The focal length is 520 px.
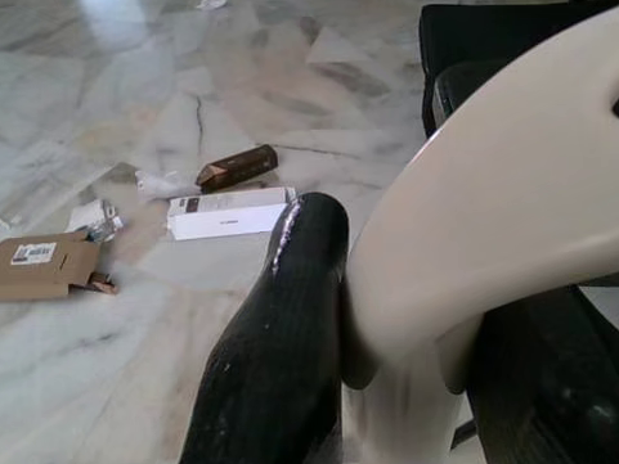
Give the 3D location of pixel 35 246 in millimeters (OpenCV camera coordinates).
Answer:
(-585, 30, 1121)

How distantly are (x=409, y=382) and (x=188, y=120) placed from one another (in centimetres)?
147.4

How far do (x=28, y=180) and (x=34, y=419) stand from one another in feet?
2.315

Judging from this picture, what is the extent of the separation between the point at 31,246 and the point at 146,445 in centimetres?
53.8

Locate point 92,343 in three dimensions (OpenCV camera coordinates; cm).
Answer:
(-40.5, 20.8, 97.9)

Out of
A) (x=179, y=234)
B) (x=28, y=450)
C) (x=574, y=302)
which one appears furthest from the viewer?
(x=179, y=234)

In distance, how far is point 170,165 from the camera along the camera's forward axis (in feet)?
4.364

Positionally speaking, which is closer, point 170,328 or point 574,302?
point 574,302

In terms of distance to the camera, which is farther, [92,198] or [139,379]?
[92,198]

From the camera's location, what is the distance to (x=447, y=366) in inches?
2.91

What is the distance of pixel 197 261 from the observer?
108.6 centimetres

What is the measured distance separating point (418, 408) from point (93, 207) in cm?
126.0

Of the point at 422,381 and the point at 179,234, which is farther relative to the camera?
the point at 179,234

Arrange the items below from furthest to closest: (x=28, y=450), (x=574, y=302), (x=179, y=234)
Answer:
1. (x=179, y=234)
2. (x=28, y=450)
3. (x=574, y=302)

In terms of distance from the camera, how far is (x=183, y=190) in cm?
122.1

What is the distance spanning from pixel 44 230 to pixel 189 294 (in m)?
0.442

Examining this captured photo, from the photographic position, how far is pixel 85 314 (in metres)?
1.029

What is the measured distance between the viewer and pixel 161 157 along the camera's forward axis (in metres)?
1.357

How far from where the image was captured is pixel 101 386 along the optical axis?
3.010 ft

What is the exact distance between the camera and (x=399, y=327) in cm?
6.6

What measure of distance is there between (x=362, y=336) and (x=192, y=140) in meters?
1.387

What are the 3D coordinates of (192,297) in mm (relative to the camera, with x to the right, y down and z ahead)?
(-228, 128, 1024)

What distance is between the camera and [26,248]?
112.1cm
